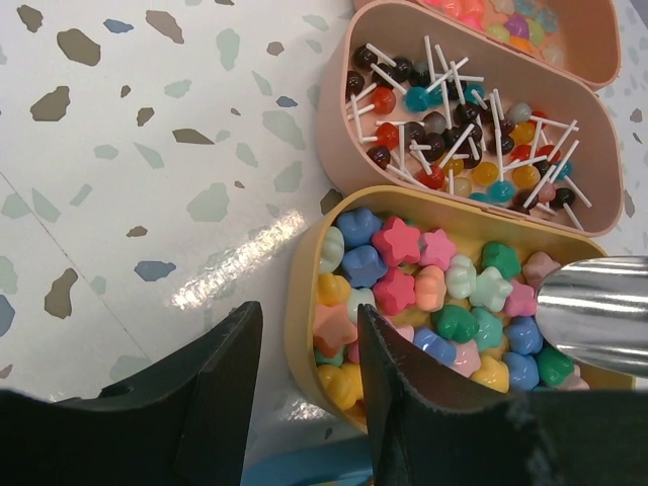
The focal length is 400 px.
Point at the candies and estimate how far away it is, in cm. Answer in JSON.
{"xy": [435, 294], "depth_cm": 19.6}
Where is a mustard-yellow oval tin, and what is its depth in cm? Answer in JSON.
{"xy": [301, 304], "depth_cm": 15.7}
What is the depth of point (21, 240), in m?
0.153
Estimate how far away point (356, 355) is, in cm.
17.2
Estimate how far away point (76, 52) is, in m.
0.174
